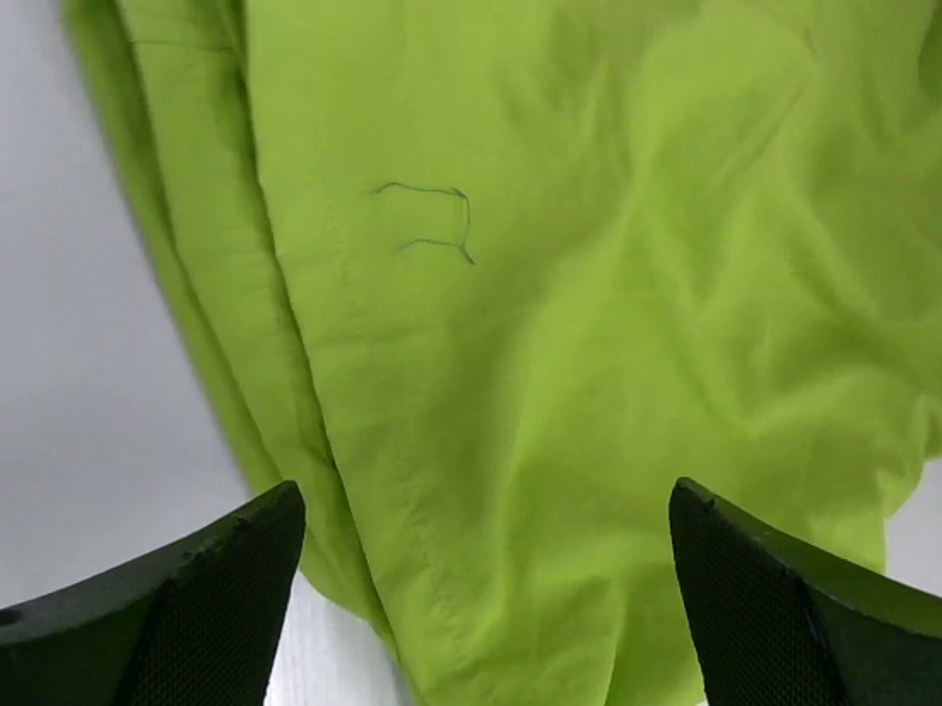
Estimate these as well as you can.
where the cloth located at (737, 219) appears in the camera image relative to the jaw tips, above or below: above
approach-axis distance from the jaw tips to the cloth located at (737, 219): 14.4 centimeters
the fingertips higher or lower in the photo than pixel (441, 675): higher
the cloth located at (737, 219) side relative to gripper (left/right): right
